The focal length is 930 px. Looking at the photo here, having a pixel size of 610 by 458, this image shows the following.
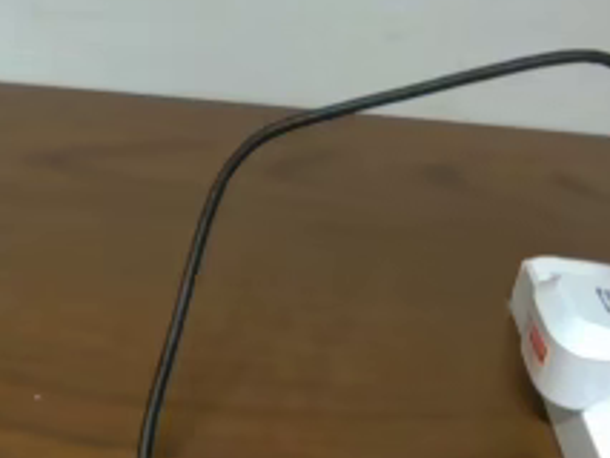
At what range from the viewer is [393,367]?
0.393 m

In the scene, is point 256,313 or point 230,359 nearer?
point 230,359

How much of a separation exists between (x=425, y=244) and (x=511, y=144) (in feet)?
0.483

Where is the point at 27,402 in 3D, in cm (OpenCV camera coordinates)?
(-10.7, 6.7, 34.7)

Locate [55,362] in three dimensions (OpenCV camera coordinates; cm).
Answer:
(-10.2, 5.4, 36.9)

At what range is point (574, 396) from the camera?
34.8cm

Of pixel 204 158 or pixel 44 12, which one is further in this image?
pixel 44 12

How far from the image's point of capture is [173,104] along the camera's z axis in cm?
60.1

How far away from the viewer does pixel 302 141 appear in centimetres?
57.1

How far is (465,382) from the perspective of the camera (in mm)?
391

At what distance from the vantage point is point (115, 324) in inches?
15.54

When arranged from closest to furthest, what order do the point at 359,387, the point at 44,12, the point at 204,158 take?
the point at 359,387 < the point at 204,158 < the point at 44,12

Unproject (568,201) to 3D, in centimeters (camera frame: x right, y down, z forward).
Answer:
(14.3, -1.5, 53.6)

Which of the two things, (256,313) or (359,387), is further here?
(256,313)

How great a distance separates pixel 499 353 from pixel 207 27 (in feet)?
0.980

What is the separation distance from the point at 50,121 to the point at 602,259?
1.065ft

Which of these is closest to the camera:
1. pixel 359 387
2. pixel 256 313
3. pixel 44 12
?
pixel 359 387

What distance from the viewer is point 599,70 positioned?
24.26 inches

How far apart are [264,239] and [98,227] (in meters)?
0.084

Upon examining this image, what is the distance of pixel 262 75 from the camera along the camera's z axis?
2.010 feet

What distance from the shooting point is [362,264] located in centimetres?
45.7

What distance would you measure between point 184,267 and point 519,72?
27.4 centimetres

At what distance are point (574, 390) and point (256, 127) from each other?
0.293m
